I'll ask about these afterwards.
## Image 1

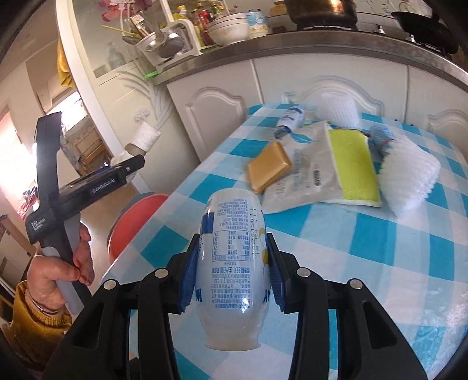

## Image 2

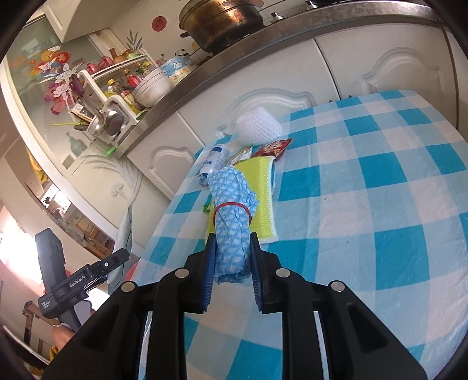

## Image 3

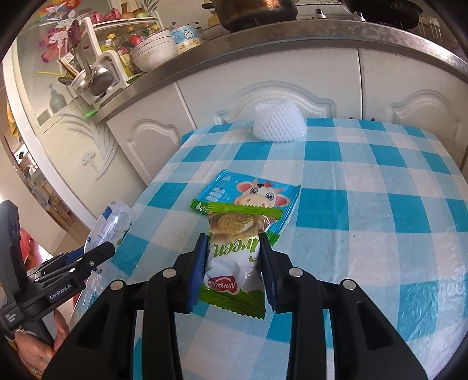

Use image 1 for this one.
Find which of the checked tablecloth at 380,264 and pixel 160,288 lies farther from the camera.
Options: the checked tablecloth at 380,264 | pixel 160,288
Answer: the checked tablecloth at 380,264
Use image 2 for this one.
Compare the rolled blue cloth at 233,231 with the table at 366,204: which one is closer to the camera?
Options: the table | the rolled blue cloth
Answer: the rolled blue cloth
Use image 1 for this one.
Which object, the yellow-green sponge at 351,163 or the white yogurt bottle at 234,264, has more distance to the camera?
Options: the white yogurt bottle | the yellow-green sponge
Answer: the yellow-green sponge
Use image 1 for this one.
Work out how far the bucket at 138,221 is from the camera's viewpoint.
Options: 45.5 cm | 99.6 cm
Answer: 45.5 cm
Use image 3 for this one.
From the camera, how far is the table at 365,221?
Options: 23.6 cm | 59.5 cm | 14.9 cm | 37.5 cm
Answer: 14.9 cm
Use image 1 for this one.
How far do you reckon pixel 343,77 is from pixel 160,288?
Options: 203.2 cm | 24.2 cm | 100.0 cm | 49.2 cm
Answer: 49.2 cm
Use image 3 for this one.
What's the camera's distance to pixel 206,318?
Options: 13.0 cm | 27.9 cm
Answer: 13.0 cm
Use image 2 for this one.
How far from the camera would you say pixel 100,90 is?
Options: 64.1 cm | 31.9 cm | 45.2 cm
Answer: 45.2 cm
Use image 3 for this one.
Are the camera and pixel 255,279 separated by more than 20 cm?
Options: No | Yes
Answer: No
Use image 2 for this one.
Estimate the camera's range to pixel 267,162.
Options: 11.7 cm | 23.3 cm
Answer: 23.3 cm
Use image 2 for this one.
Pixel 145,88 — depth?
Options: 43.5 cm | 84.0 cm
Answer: 43.5 cm
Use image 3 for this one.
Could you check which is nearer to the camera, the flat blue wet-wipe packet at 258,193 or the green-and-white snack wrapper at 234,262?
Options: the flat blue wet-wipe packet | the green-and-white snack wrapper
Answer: the green-and-white snack wrapper
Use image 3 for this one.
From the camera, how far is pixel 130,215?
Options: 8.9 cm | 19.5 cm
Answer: 19.5 cm
